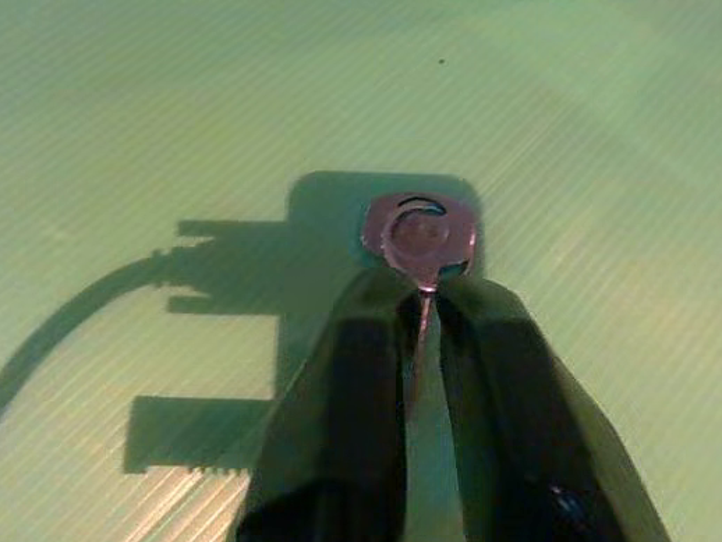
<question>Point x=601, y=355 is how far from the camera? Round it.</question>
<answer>11 cm</answer>
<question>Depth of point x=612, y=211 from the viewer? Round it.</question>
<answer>12 cm</answer>
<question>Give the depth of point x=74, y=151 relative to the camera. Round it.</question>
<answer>12 cm</answer>
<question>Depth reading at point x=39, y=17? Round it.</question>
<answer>13 cm</answer>
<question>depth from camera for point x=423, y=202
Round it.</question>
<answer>12 cm</answer>
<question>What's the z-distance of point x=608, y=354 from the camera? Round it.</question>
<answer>11 cm</answer>
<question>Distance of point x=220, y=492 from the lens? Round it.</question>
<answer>11 cm</answer>
